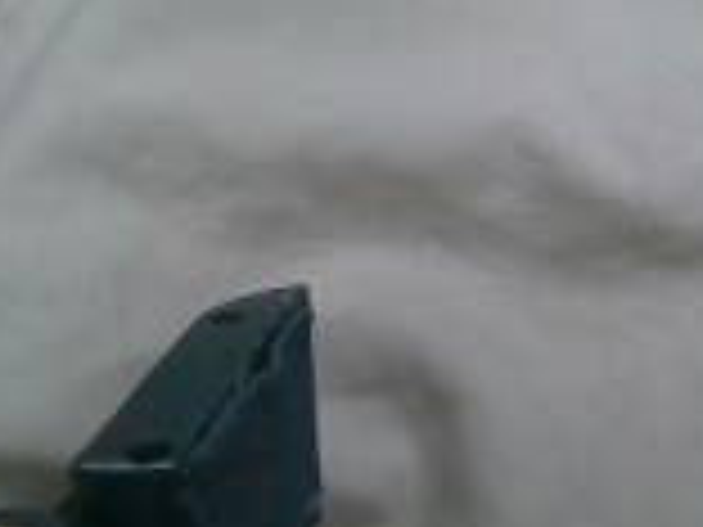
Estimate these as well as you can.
**Question:** Which would the camera see as farther away: the point at column 452, row 87 or the point at column 543, row 524?
**Answer:** point at column 452, row 87

**Question:** Which would the camera see as farther away: the point at column 123, row 335 or the cloth at column 669, row 60?
**Answer:** cloth at column 669, row 60

**Question:** Which would the camera see as farther away: the point at column 479, row 407 or the point at column 430, row 96?
**Answer:** point at column 430, row 96

**Question:** Tell me how far it is between the cloth at column 669, row 60 and the point at column 132, row 83. (Unit: centimetres) Digits only.
**Answer:** 9.1

**Question:** Next, the distance between the point at column 543, row 524 and the point at column 65, row 33. (Unit: centimetres) Digits only.
**Answer:** 11.3

